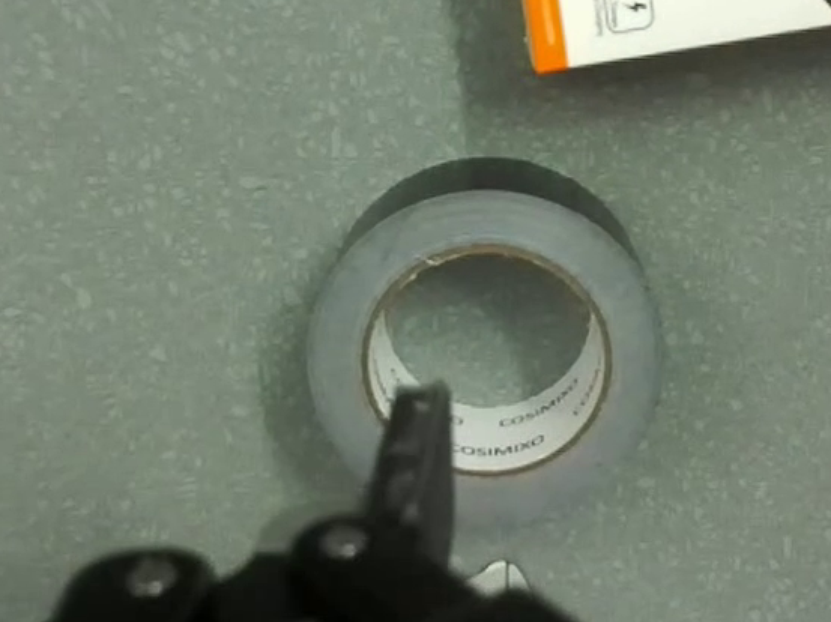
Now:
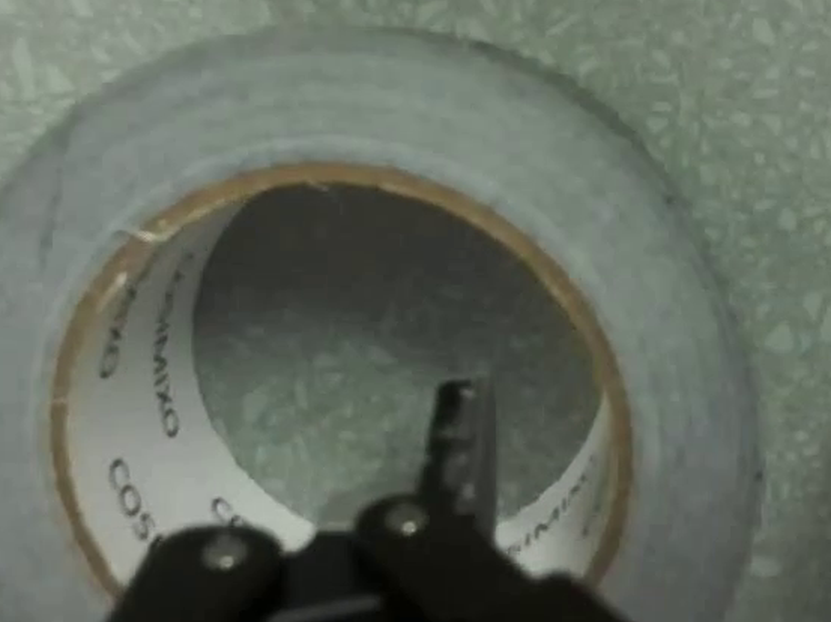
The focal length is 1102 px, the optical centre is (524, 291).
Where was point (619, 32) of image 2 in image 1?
[629, 184]
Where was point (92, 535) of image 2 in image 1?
[370, 380]
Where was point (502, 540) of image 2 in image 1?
[521, 410]
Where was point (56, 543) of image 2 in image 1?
[353, 380]
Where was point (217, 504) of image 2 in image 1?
[390, 370]
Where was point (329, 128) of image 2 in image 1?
[518, 235]
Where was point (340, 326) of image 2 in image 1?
[462, 294]
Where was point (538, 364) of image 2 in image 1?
[555, 329]
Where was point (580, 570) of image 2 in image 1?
[575, 428]
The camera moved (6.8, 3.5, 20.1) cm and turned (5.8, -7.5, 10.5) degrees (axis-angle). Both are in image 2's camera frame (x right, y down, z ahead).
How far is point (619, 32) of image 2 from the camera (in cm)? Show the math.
Match in image 1: (629, 184)
Lens distortion: small
With the camera's turn undone = (629, 184) rotated by (-5.8, 7.5, -10.5) degrees = (764, 263)
Disparity in y = 263 - 32 = 231 px
Pixels from centre = 263 - 291 = -28 px
Depth = (focal length * move down - pixels from centre * move ahead) / disparity = (1102 * 3.5 - (-28) * 20.1) / 231 = (3857 - (-562.8)) / 231 = 4419.8 / 231 = 19.1 cm
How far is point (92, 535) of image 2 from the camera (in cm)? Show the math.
Match in image 1: (370, 380)
Lens distortion: small
With the camera's turn undone = (370, 380) rotated by (-5.8, 7.5, -10.5) degrees = (543, 506)
Disparity in x = 543 - 92 = 451 px
Pixels from centre = 543 - 524 = 19 px
Depth = (focal length * move right - pixels from centre * move ahead) / disparity = (1102 * 6.8 - 19 * 20.1) / 451 = (7493.6 - 381.9) / 451 = 7111.7 / 451 = 15.8 cm
